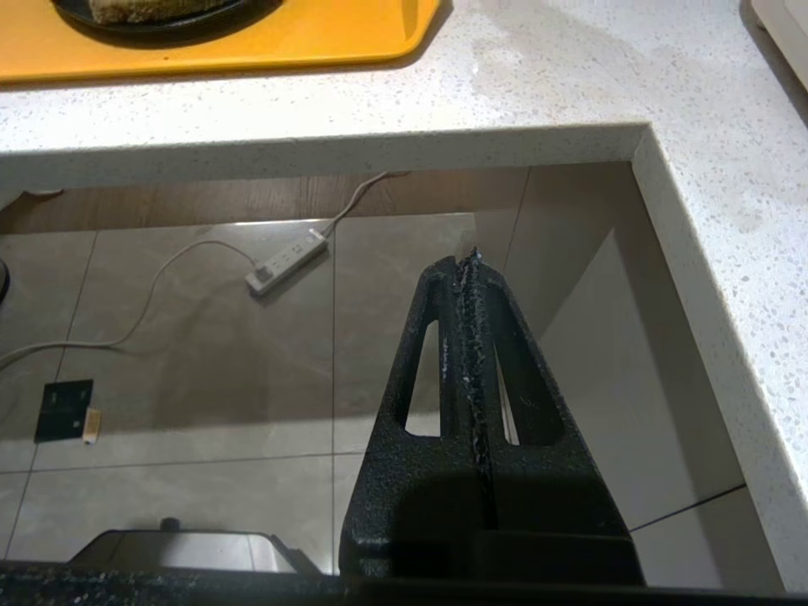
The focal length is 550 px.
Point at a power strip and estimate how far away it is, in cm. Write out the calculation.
Position in the image: (284, 263)
Opposite edges: (250, 288), (321, 235)
Size in pixels = sqrt((321 - 250)^2 + (288 - 235)^2) = 89 px
Real size ≈ 21.3 cm
Depth = focal length * real size / size in pixels = 550 * 21.3 / 89 = 131.6 cm
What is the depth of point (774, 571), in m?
0.302
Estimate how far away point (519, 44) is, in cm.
40.8
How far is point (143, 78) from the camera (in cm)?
38.9
